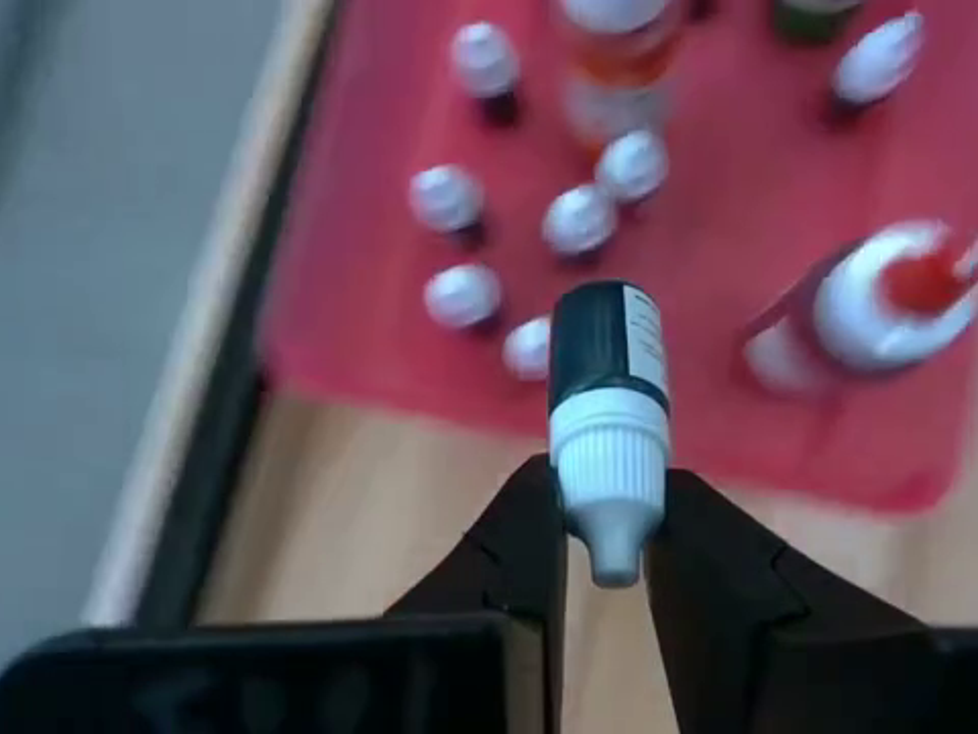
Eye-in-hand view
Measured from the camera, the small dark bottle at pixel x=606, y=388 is 9.3 centimeters away.
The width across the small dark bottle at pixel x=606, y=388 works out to 1.7 centimeters.
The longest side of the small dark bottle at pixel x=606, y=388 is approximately 4.5 centimeters.
